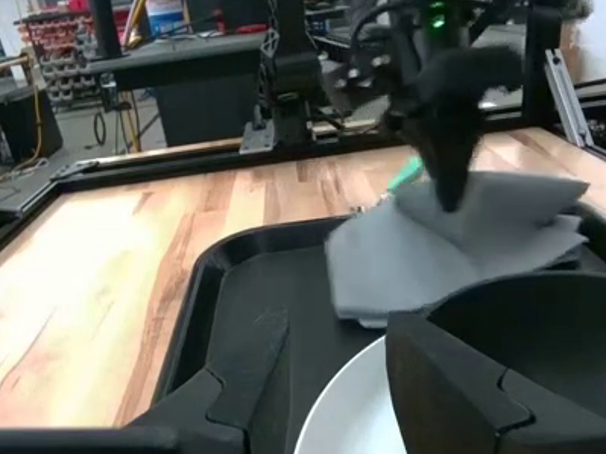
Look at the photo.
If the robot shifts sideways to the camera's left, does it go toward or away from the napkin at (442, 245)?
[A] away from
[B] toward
[A] away from
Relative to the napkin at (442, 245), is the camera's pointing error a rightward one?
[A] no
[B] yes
[A] no
